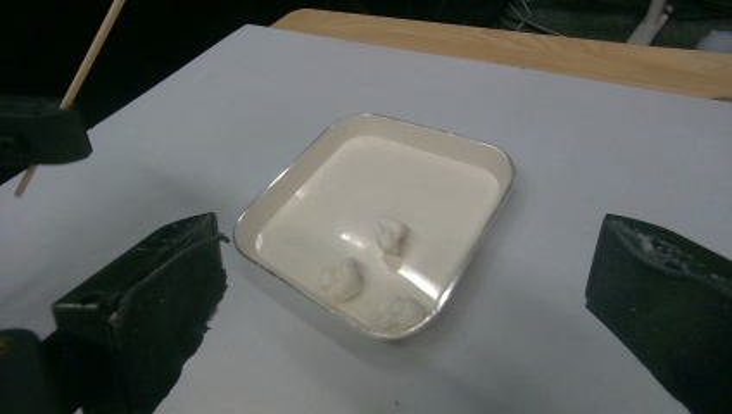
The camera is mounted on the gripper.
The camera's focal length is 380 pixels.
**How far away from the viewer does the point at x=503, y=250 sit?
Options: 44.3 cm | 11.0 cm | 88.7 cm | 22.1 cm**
22.1 cm

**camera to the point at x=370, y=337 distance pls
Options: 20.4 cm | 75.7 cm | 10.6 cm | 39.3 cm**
20.4 cm

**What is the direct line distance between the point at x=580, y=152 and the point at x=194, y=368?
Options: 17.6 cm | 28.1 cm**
28.1 cm

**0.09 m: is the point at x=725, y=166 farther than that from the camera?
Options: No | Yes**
Yes

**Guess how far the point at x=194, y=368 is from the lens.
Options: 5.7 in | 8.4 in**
8.4 in

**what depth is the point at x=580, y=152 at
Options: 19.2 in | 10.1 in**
10.1 in

